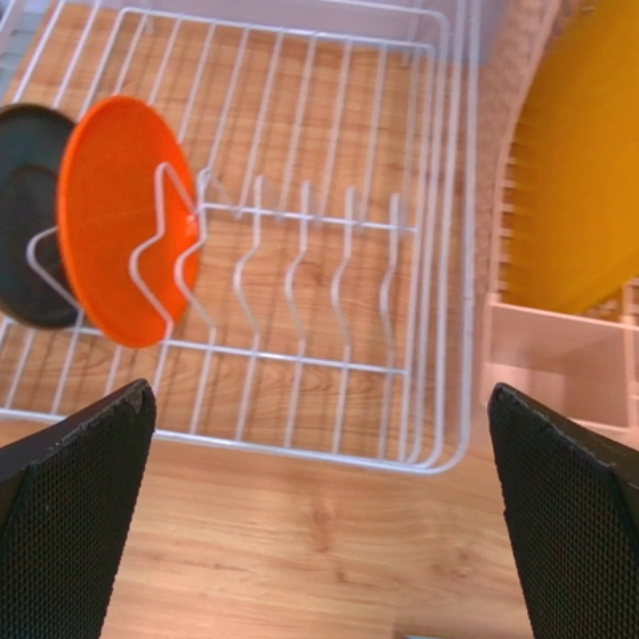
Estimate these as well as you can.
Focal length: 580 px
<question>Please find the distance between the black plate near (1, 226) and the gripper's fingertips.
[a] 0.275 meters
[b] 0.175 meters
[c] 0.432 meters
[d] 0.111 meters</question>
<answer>[a]</answer>
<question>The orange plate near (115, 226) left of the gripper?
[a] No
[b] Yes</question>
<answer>[b]</answer>
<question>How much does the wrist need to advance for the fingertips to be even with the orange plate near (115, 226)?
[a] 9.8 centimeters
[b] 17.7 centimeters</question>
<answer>[b]</answer>
